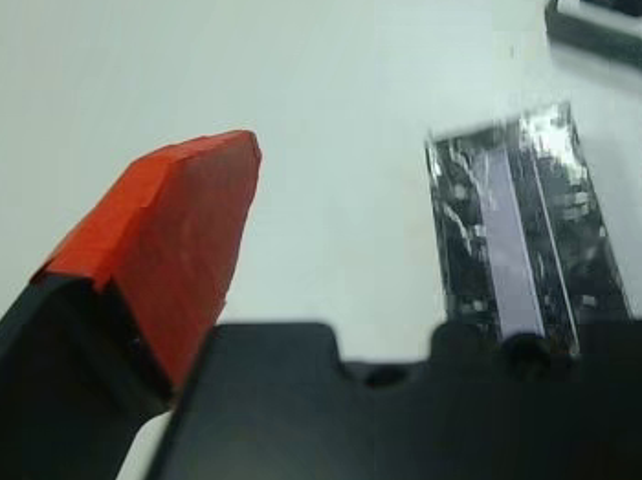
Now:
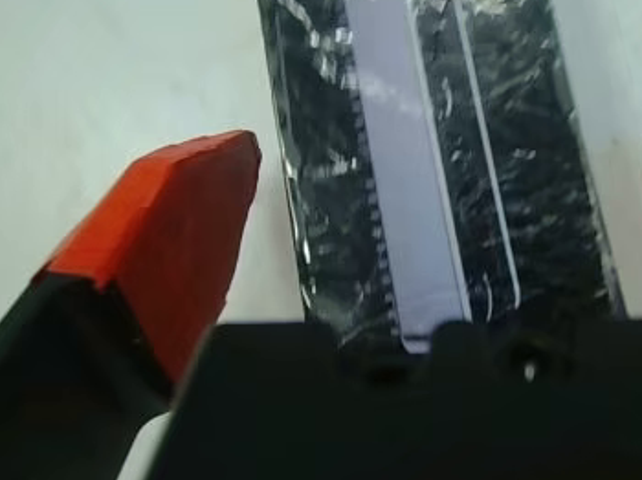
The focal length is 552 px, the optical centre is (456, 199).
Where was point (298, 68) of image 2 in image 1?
[454, 248]
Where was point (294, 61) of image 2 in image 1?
[452, 244]
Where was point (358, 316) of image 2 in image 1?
hidden
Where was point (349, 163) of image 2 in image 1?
[483, 304]
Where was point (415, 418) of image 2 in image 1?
on the gripper
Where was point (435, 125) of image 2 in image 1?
[534, 281]
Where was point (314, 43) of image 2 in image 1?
[464, 234]
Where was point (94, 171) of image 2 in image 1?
[322, 312]
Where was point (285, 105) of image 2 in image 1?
[446, 270]
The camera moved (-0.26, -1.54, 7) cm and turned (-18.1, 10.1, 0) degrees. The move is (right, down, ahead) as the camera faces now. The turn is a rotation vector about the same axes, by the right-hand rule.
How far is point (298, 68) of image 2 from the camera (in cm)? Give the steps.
Match in image 1: (454, 248)
Lens distortion: small
Corrected for the turn = (454, 248) rotated by (18.1, -10.1, 0) degrees = (354, 70)
Parallax in x = 354 - 298 = 56 px
Pixels from centre = 354 - 456 = -102 px
Depth = (focal length * move right - pixels from centre * move ahead) / parallax = (552 * (-0.26) - (-102) * 7) / 56 = (-143.52 - (-714)) / 56 = 570.48 / 56 = 10.2 cm
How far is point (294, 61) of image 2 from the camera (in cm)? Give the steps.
Match in image 1: (452, 244)
Lens distortion: small
Corrected for the turn = (452, 244) rotated by (18.1, -10.1, 0) degrees = (351, 66)
Parallax in x = 351 - 294 = 57 px
Pixels from centre = 351 - 456 = -105 px
Depth = (focal length * move right - pixels from centre * move ahead) / parallax = (552 * (-0.26) - (-105) * 7) / 57 = (-143.52 - (-735)) / 57 = 591.48 / 57 = 10.4 cm
